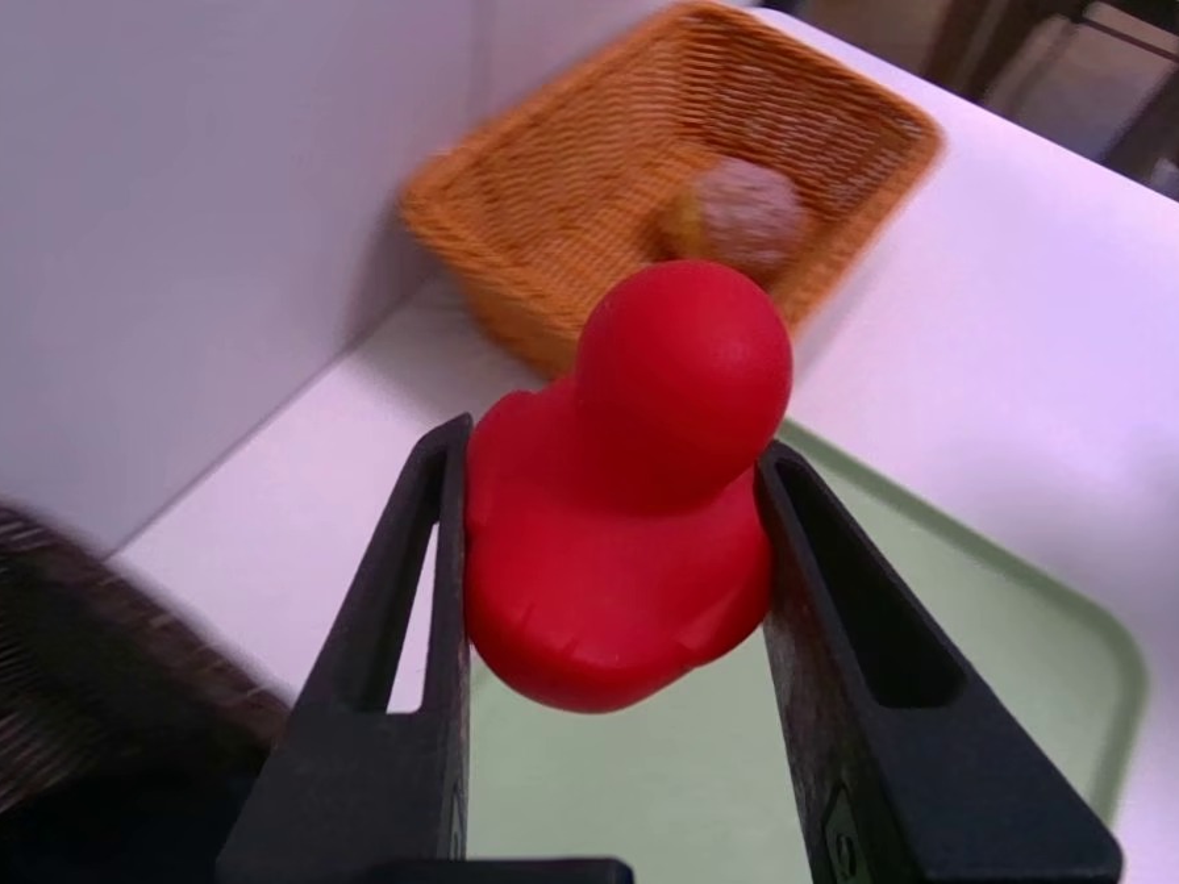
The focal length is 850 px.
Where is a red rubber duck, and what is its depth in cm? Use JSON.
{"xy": [615, 534], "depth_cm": 7.7}
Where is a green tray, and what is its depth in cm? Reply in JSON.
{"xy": [644, 784], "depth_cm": 36.4}
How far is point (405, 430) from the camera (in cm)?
44.7
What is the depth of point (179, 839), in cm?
31.6
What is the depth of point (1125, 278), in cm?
57.8
